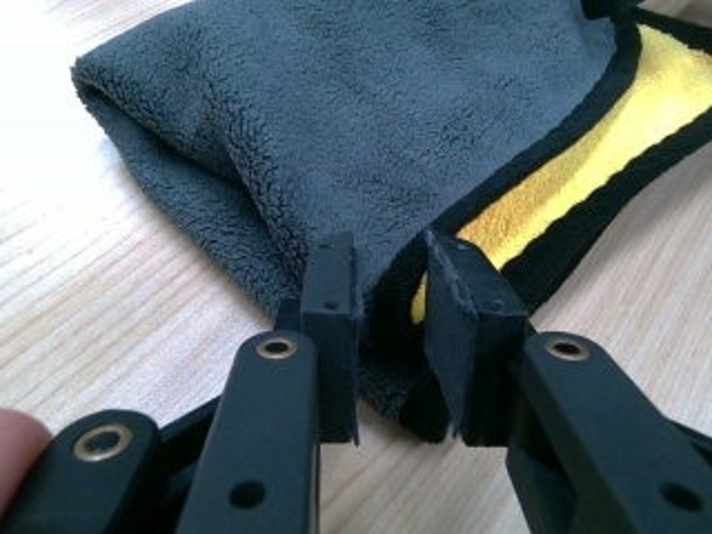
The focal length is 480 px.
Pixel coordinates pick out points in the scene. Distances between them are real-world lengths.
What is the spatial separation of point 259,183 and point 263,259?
0.061 feet

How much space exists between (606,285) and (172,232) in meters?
0.129

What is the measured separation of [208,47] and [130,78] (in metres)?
0.022

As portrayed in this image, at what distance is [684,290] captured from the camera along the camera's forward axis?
5.75 inches

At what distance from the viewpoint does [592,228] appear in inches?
4.76

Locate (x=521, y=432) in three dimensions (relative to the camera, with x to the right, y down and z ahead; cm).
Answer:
(2.5, 2.5, 7.3)

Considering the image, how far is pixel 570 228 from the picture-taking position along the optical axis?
12.0 cm

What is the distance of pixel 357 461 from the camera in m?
0.111

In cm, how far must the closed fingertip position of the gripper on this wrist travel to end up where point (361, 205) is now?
1.9

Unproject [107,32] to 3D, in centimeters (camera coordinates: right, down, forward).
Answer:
(-10.5, -9.9, 20.0)

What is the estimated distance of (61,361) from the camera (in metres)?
0.119

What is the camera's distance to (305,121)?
0.423ft

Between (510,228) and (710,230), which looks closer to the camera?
(510,228)

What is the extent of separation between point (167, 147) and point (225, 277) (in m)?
0.046

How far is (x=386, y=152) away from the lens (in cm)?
13.2

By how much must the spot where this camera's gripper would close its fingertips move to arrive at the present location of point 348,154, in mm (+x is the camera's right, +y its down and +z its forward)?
(-9, -32, 16)

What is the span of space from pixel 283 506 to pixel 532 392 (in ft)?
0.123

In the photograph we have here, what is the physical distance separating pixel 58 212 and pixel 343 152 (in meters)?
0.090

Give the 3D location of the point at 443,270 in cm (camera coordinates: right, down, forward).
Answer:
(1.6, 0.1, 8.9)

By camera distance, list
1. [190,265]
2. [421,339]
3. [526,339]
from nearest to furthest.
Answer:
[526,339]
[421,339]
[190,265]

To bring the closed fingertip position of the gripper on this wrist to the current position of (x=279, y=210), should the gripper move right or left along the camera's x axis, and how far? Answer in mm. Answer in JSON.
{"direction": "left", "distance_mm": 24}

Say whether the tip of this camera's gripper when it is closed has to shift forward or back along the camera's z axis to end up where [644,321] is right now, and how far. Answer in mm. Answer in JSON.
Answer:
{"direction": "forward", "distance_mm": 27}

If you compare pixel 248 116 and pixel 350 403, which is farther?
pixel 248 116

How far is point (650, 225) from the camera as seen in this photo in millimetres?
160

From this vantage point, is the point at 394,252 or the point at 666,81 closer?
the point at 394,252

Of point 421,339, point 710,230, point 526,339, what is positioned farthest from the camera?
point 710,230

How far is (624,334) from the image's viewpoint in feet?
0.445
